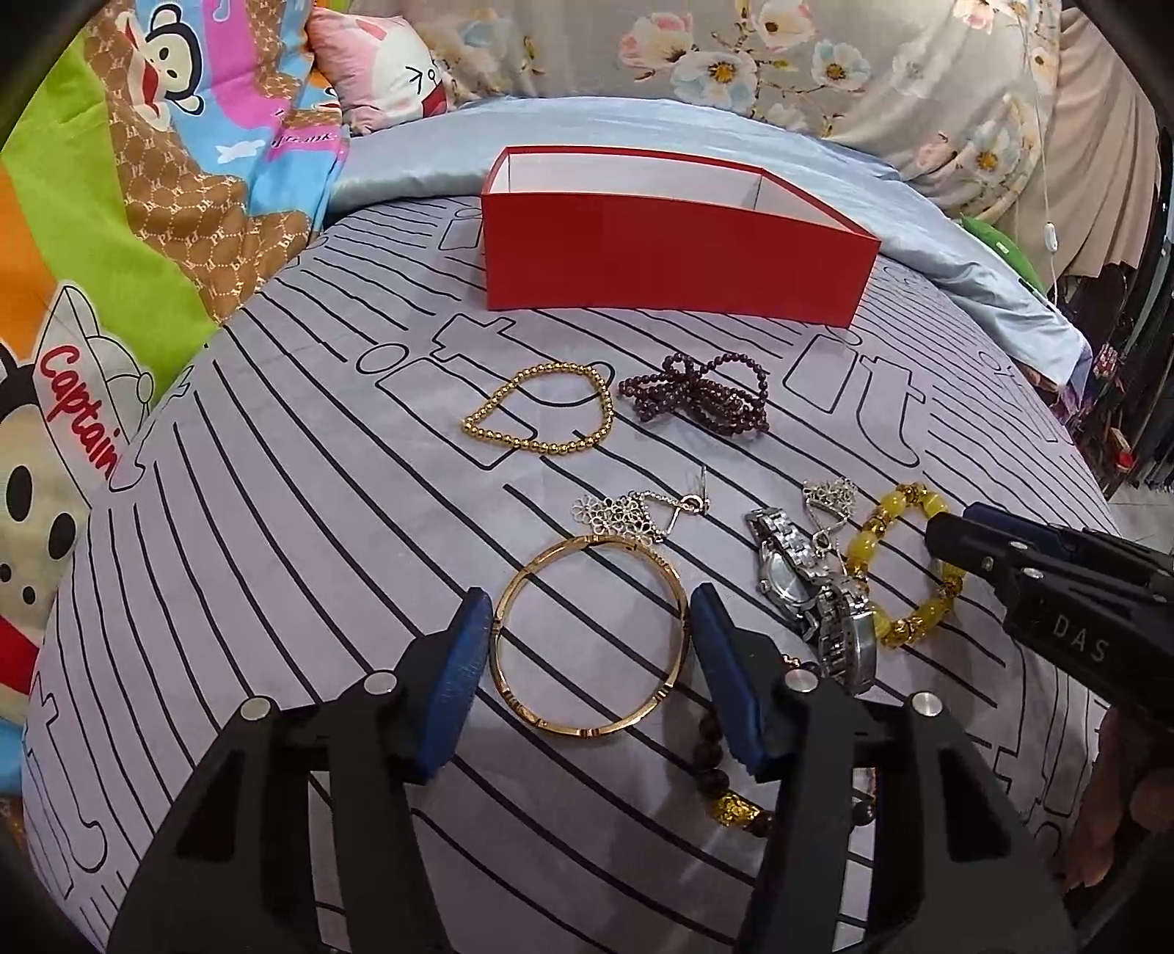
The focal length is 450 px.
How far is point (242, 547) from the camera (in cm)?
12.8
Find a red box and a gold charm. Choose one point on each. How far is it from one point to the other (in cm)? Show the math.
Red box: pixel (585, 227), depth ≈ 19.5 cm
Gold charm: pixel (588, 372), depth ≈ 19.2 cm
Gap in the image plane ≈ 7.6 cm
Depth gap = 19.5 - 19.2 = 0.3 cm
Total distance = √(gap in the image plane² + depth gap²) = √(7.6² + 0.3²) = 7.6 cm
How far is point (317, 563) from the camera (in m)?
0.129
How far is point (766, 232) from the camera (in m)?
0.198
